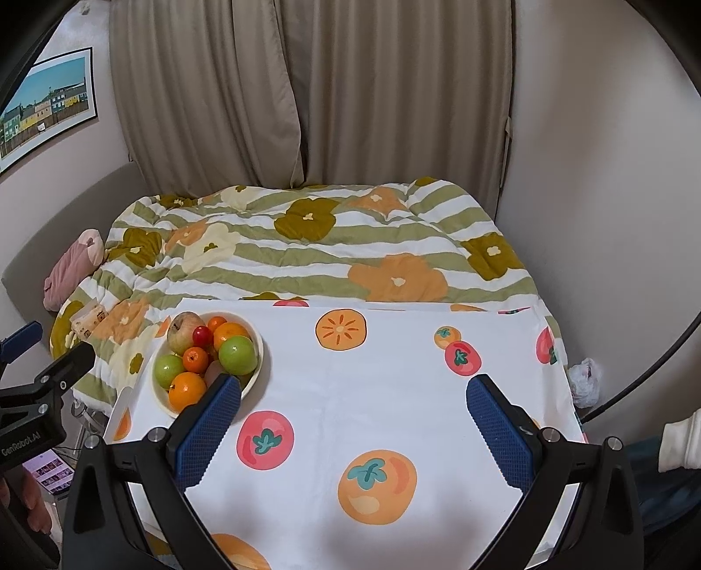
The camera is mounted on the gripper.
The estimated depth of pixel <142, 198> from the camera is 1017 mm.
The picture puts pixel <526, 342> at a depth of 382 mm.
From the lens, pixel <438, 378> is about 357 mm away.
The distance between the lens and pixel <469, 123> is 1021 mm.
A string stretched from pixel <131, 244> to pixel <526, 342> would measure 1423 mm.
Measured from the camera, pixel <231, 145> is 1105 mm away.
